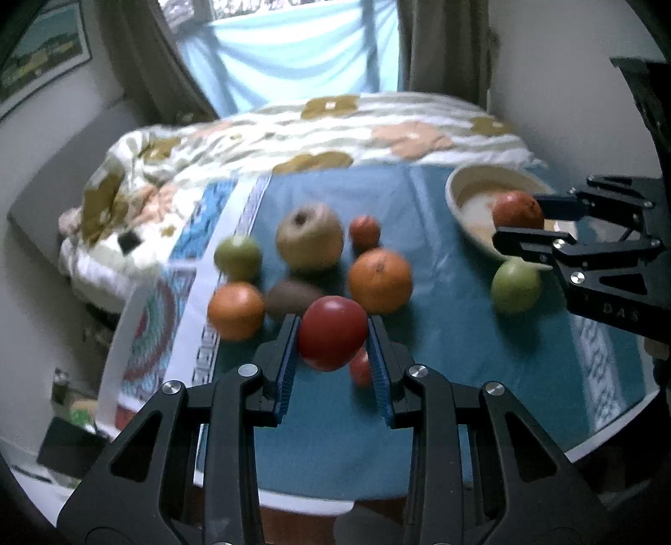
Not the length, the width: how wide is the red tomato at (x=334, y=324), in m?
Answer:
0.028 meters
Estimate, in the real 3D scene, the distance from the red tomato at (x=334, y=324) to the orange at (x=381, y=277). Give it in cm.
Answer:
12.0 centimeters
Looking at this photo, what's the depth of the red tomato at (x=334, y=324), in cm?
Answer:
10.4 centimeters
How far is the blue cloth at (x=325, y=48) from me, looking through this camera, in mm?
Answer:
1141 millimeters
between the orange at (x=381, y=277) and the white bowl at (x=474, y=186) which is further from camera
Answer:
The white bowl
